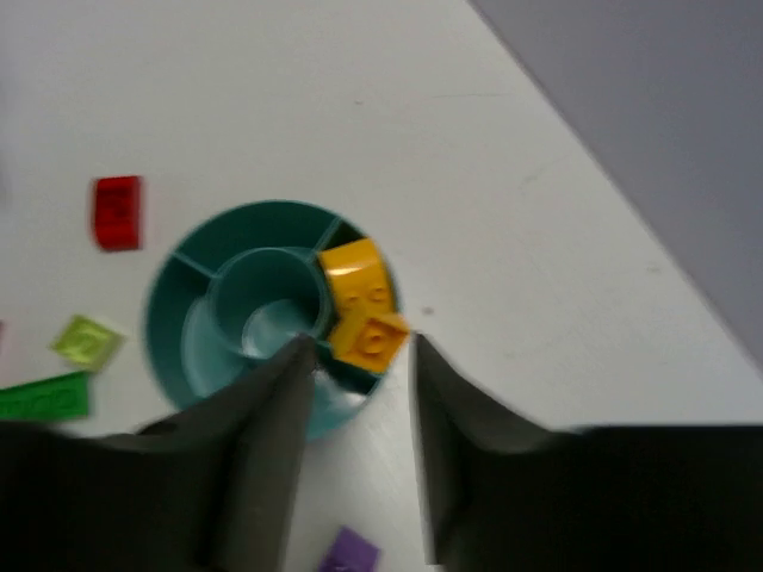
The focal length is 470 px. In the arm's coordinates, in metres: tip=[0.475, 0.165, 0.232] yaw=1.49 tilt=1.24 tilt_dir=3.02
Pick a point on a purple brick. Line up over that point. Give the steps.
Purple brick: pixel (351, 554)
Going straight down, the gripper lands at: (342, 409)
Gap right in the image ≈ 0.009 m
Gap up in the image ≈ -0.093 m
Image right, in the arm's axes = (cos(yaw), sin(yaw)) = (cos(1.49), sin(1.49)) = (0.081, 0.997)
Image up, in the arm's axes = (-sin(yaw), cos(yaw)) = (-0.997, 0.081)
Move = gap right * image right + gap up * image up = 0.009 * (0.081, 0.997) + (-0.093) * (-0.997, 0.081) = (0.093, 0.001) m
Goal = tip + move = (0.475, 0.165) + (0.093, 0.001) = (0.568, 0.166) m
Length of the move = sqrt(0.093^2 + 0.001^2) = 0.093 m
Already lined up (within 0.02 m)? 0.093 >= 0.02, so no
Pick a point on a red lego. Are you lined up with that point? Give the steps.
Red lego: pixel (115, 223)
Going straight down, the gripper lands at: (342, 409)
Gap right in the image ≈ -0.181 m
Gap up in the image ≈ 0.137 m
Image right, in the arm's axes = (cos(yaw), sin(yaw)) = (cos(1.49), sin(1.49)) = (0.081, 0.997)
Image up, in the arm's axes = (-sin(yaw), cos(yaw)) = (-0.997, 0.081)
Move = gap right * image right + gap up * image up = -0.181 * (0.081, 0.997) + 0.137 * (-0.997, 0.081) = (-0.151, -0.169) m
Goal = tip + move = (0.475, 0.165) + (-0.151, -0.169) = (0.324, -0.004) m
Length of the move = sqrt((-0.151)^2 + (-0.169)^2) = 0.227 m
Lined up (within 0.02 m)? 0.227 >= 0.02, so no
